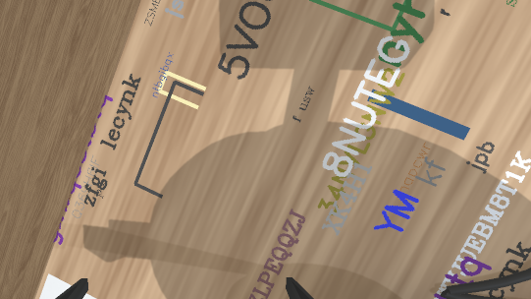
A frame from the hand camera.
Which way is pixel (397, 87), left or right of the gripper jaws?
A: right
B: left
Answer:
A: right
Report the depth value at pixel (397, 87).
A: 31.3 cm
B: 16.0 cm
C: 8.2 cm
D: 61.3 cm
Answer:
B: 16.0 cm
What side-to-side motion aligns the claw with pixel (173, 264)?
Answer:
Left: 0.8 cm.
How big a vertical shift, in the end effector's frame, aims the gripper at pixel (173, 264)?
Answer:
Up: 0.1 cm.
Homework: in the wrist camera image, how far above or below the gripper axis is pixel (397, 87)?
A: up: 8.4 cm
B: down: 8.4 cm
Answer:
A: up: 8.4 cm
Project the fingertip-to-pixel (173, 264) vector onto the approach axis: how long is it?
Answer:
2.0 cm.
